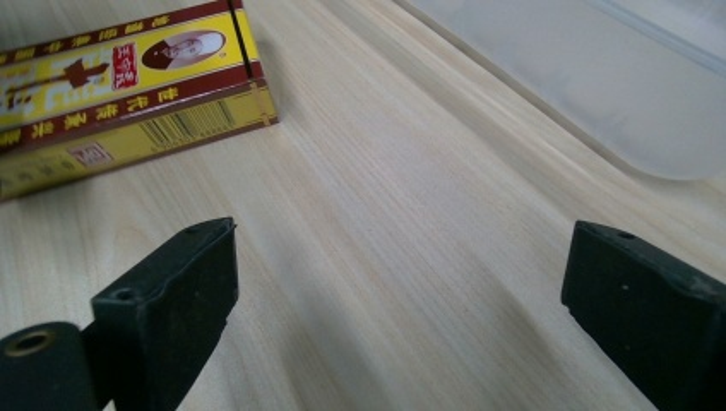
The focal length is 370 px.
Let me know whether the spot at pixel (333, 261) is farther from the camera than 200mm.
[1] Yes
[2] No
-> [2] No
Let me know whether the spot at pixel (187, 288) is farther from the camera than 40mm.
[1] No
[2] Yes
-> [2] Yes
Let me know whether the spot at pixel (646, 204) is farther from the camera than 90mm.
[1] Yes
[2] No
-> [1] Yes
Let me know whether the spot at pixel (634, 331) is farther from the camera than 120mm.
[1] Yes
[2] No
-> [2] No
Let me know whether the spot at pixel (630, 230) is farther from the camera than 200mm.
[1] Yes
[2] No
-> [2] No
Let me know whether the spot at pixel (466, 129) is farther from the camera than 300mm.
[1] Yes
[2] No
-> [2] No
